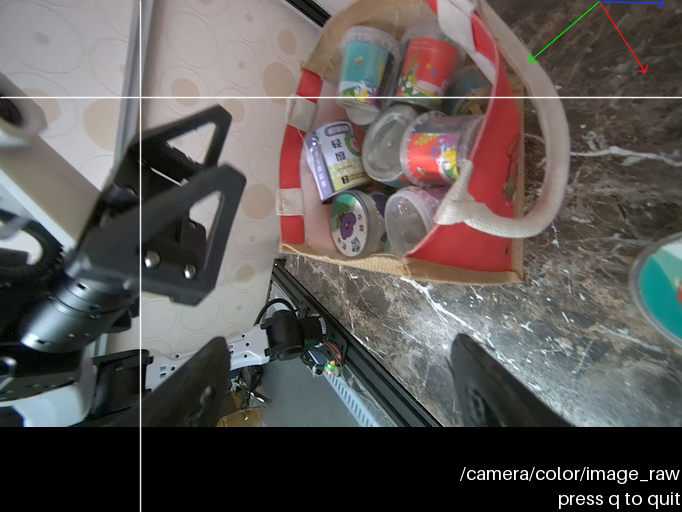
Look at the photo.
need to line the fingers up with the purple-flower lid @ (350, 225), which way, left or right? Right
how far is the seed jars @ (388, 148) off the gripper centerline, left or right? Right 5.4 centimeters
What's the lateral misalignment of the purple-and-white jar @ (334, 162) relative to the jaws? Left 0.8 centimeters
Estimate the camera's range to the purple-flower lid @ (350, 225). About 30.2 centimeters
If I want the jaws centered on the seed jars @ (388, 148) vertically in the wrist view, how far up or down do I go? Up 2.6 centimeters
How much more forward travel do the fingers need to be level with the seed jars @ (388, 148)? About 21.5 centimeters
